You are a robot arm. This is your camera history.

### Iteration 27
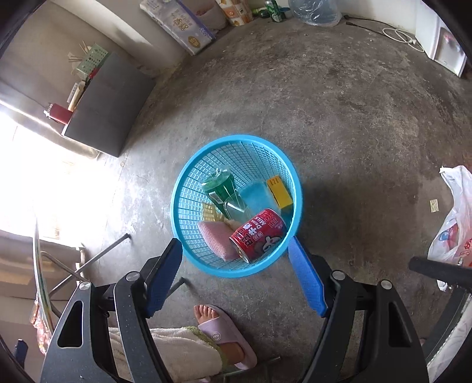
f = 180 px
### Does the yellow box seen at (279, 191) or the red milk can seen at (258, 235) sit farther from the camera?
yellow box

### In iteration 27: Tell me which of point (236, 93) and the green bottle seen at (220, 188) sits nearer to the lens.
green bottle seen at (220, 188)


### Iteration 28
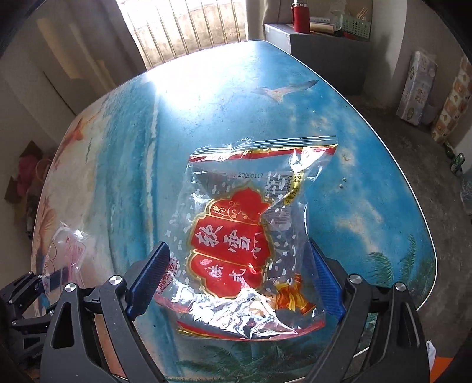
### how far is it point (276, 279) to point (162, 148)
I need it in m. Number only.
0.178

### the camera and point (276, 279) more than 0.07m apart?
yes

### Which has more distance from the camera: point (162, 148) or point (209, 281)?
point (162, 148)

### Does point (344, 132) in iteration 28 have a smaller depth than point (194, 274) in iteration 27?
yes

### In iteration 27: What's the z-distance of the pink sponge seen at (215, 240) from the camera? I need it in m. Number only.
0.319

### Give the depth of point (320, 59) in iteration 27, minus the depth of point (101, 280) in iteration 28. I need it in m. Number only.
0.375

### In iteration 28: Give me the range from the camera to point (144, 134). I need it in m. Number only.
0.216

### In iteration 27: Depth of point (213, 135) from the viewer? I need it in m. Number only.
0.634

